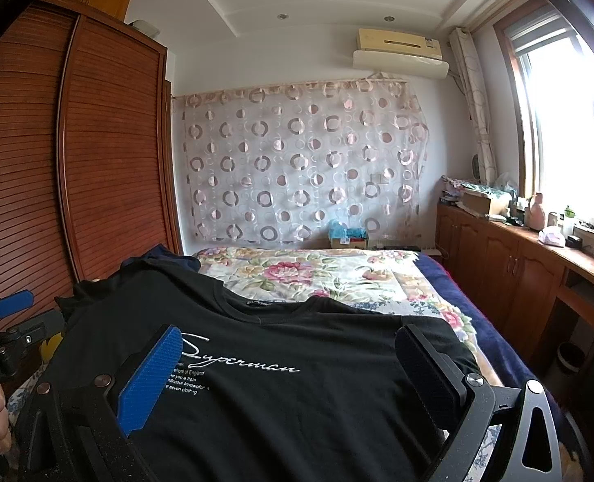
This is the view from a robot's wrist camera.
I'd like the distance from the camera to the floral bedspread near 324,274.
A) 5.9 feet
B) 4.2 feet
=> B)
The surface at 266,57 nearer to the lens than the surface at 158,189?
A) No
B) Yes
=> A)
Distance of the surface at 466,142 from the lens?
A) 13.2 feet
B) 6.0 feet
=> B)
depth of the surface at 230,200
A) 3.8 feet
B) 7.3 feet
C) 2.0 feet
=> B)
Need depth of the surface at 265,228 from the camera.
A) 7.4 feet
B) 2.6 feet
C) 4.4 feet
=> A)
The surface at 211,119 — depth?
A) 6.6 feet
B) 4.2 feet
=> A)
